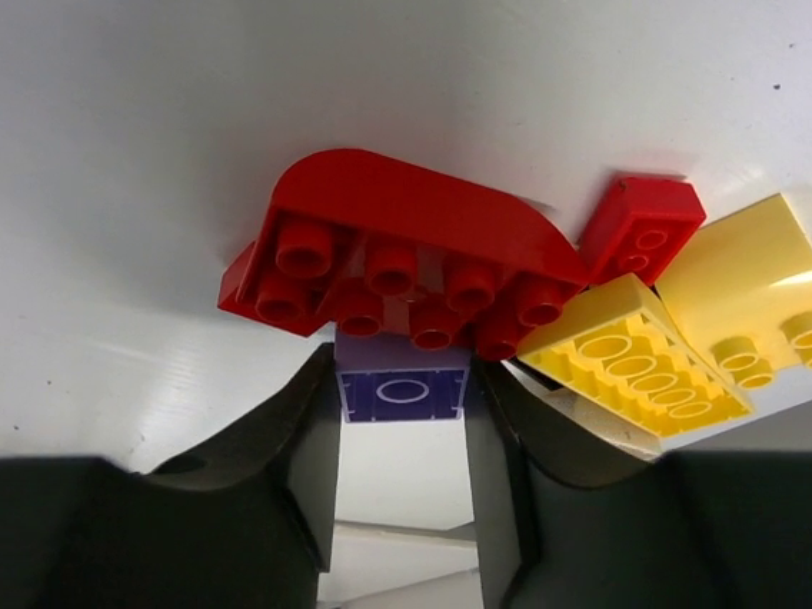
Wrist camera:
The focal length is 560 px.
Prompt: Toward the pale purple lego at (x=392, y=380): must the yellow brick at (x=748, y=295) shift left or right in the frame?
Response: left

Prompt: Would a person carrying the red lego at (x=376, y=243) over to the yellow brick at (x=748, y=295) have to move it toward the right or the left side of the photo?
Response: right

Prompt: To head to the pale purple lego at (x=392, y=380), should the red lego at (x=376, y=243) move down or up in the image?
Response: down

